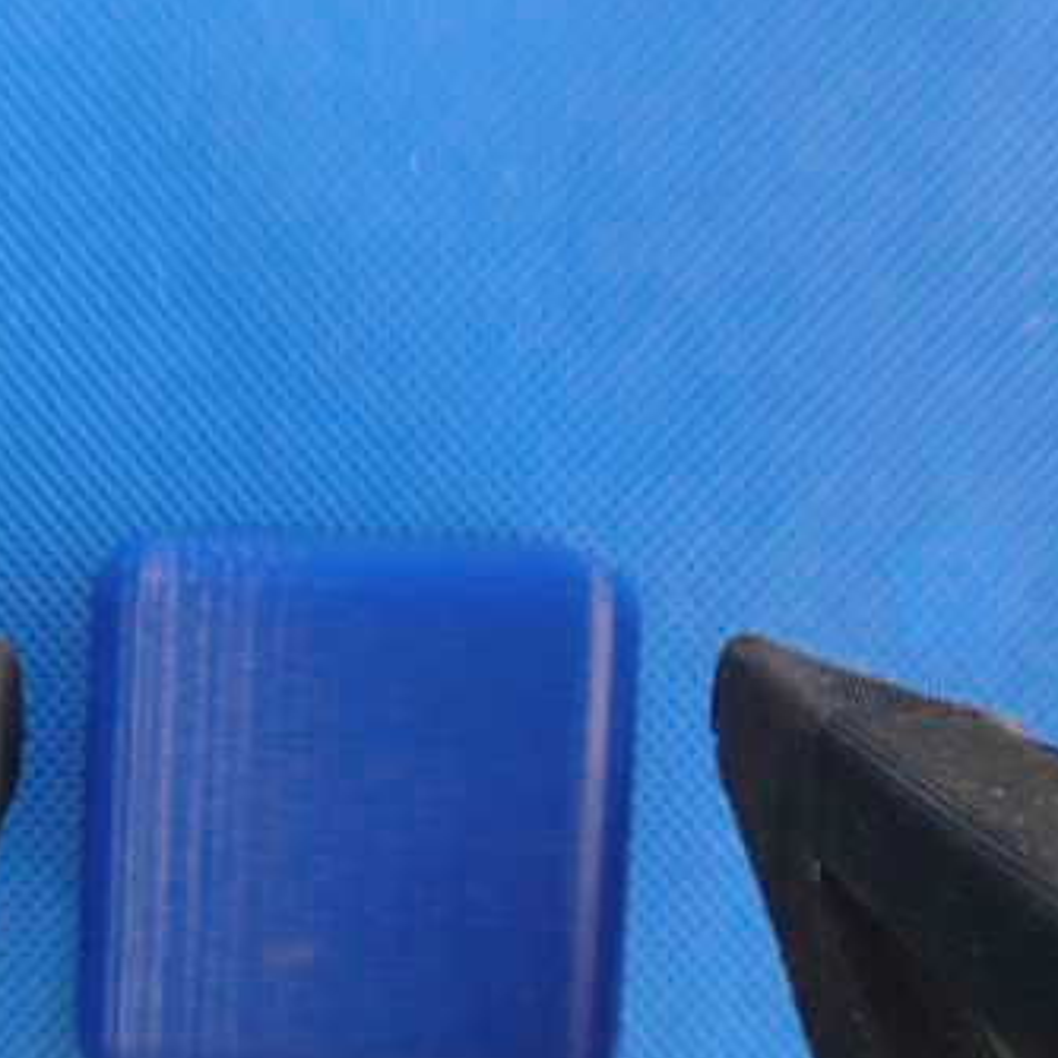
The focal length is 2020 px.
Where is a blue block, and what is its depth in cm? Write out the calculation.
Position in the image: (359, 812)
Endpoints: (87, 806), (628, 827)
Size in the image = sqrt((628 - 87)^2 + (827 - 806)^2) = 541 px
True size: about 4.0 cm
Depth = focal length * true size / size in the image = 2020 * 4.0 / 541 = 14.9 cm
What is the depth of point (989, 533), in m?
0.19
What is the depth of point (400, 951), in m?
0.15
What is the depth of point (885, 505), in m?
0.19
